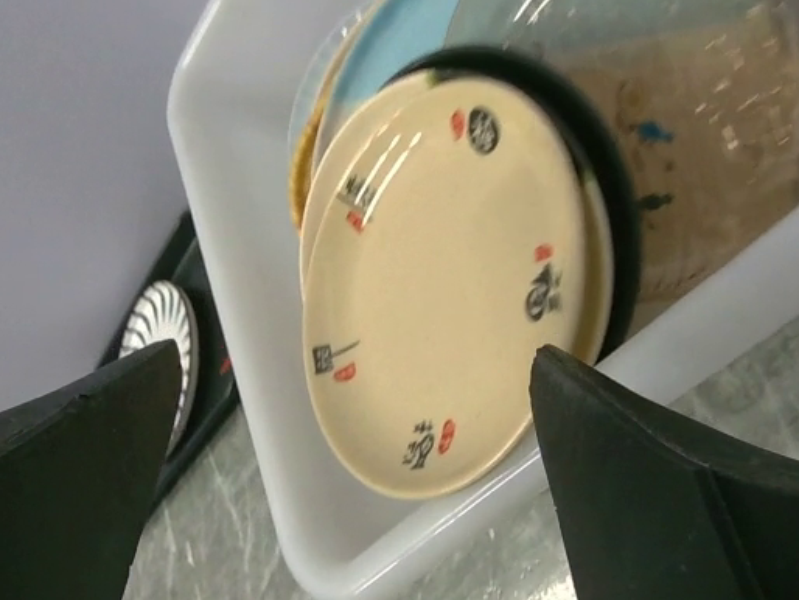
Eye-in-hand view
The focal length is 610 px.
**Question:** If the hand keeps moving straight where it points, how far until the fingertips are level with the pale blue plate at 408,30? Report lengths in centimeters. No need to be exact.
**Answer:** 19

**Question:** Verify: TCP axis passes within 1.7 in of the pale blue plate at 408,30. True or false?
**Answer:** True

